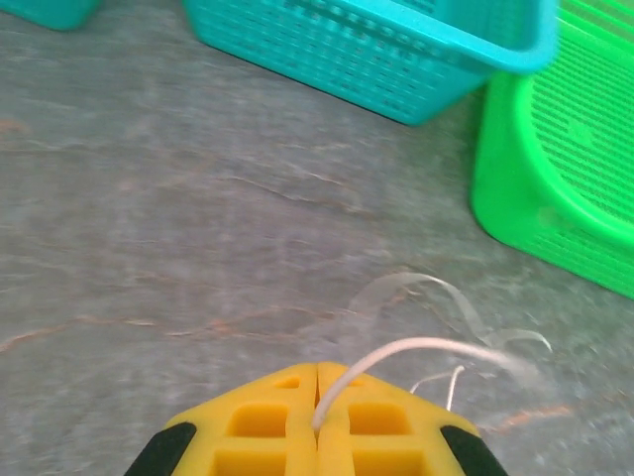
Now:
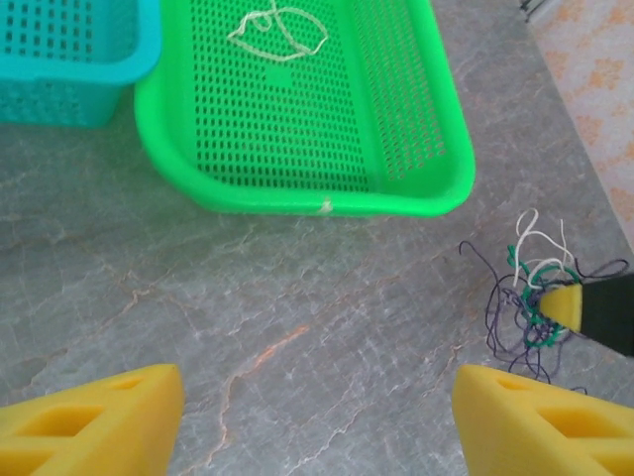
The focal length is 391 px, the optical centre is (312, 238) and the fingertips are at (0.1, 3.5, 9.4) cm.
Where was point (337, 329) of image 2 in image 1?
[605, 431]
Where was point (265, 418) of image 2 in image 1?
out of view
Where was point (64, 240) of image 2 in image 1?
[357, 213]
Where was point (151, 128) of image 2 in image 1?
[526, 121]
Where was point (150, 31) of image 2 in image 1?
[548, 32]
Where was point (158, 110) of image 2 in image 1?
[531, 106]
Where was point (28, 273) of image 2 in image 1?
[320, 229]
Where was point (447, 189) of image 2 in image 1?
out of view
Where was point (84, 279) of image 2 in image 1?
[365, 255]
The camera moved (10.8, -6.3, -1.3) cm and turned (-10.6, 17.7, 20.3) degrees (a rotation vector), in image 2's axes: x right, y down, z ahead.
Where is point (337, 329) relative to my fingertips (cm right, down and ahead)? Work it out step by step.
Match in image 1: (605, 431)
Lens distortion: small
With the camera's turn undone = (605, 431) rotated by (10.6, -17.7, -20.3) degrees = (467, 256)
Parallax in x = 467 - 337 = 130 px
Pixels from centre = 467 - 312 = 155 px
Depth = (focal length * move right - pixels from centre * move ahead) / parallax = (391 * 10.8 - 155 * (-1.3)) / 130 = (4222.8 - (-201.5)) / 130 = 4424.3 / 130 = 34.0 cm
Right of the camera = (x - centre x) * depth / focal length = (337 - 312) * 34.0 / 391 = 2.2 cm
Down from the camera = (y - centre y) * depth / focal length = (329 - 238) * 34.0 / 391 = 7.9 cm
From the fingertips = (right, down, depth) - fingertips = (2.2, 7.9, 34.0) - (0.1, 3.5, 9.4) = (2.1, 4.4, 24.6) cm
Would the fingertips close on that exact spot? no
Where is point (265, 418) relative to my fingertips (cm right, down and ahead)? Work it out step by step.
Match in image 1: out of view, so can't triangulate
Depth: about 29.0 cm
Right of the camera = (x - centre x) * depth / focal length = (265 - 312) * 29.0 / 391 = -3.5 cm
Down from the camera = (y - centre y) * depth / focal length = (418 - 238) * 29.0 / 391 = 13.4 cm
From the fingertips = (right, down, depth) - fingertips = (-3.5, 13.4, 29.0) - (0.1, 3.5, 9.4) = (-3.6, 9.9, 19.6) cm
Would the fingertips close on that exact spot? no
